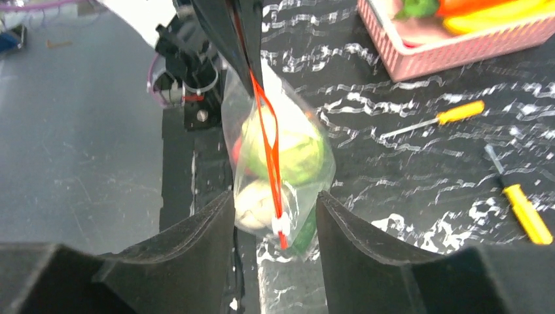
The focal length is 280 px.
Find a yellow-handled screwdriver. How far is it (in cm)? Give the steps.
Position in the image: (470, 109)
Edges: (379, 137), (484, 105)
Span in the image = √((484 − 379)² + (137 − 105)²) = 110 px
Physical span ≈ 16.5 cm
Depth = focal length × physical span ÷ span in the image = 280 × 16.5 ÷ 110 = 42.0 cm
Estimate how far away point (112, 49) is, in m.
0.601
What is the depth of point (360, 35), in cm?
53.5
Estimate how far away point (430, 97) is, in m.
0.472
